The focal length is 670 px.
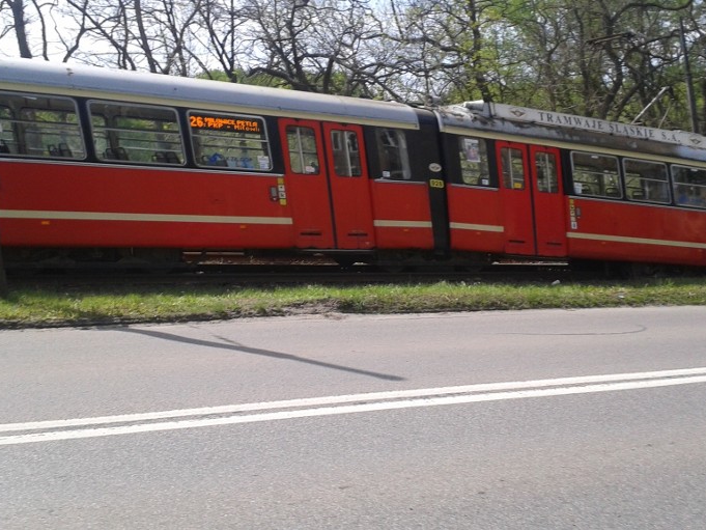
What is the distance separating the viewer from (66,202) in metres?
10.2

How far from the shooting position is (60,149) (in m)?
10.1

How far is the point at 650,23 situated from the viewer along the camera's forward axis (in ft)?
88.4

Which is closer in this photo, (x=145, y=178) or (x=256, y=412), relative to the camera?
(x=256, y=412)

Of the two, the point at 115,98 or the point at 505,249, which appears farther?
the point at 505,249

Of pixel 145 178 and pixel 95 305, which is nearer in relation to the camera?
pixel 95 305

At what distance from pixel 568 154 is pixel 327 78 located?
10924mm

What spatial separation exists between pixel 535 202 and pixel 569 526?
449 inches

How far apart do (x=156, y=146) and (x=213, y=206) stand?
1315mm

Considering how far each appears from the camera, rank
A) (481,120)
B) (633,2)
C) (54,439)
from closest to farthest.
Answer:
(54,439), (481,120), (633,2)

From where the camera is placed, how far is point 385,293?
34.3ft

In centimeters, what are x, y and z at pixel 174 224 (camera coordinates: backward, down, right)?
(-1089, -66, -291)

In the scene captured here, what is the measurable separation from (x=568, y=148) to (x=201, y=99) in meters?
8.08

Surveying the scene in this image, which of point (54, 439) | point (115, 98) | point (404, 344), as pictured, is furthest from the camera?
point (115, 98)

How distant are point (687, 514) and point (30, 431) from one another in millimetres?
4013

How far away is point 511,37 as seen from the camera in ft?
85.7

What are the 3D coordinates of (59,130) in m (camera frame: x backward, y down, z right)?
(-10.08, -2.04, -4.43)

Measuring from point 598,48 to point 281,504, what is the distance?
2483 cm

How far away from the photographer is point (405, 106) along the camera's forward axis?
1316cm

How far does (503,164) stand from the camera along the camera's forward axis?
13840 millimetres

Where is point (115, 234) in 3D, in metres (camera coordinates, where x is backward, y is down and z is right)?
(-10.56, -0.48, -3.76)

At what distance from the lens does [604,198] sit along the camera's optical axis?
49.5 ft

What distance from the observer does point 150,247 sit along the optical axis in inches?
433
